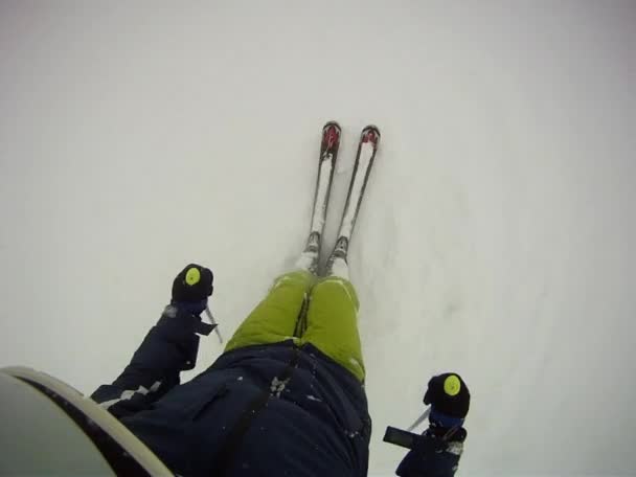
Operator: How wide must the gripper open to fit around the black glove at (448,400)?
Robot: approximately 13 cm
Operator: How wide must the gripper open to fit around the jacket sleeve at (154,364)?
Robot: approximately 15 cm
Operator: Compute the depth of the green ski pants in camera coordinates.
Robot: approximately 148 cm
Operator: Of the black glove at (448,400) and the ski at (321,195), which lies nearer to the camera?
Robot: the black glove
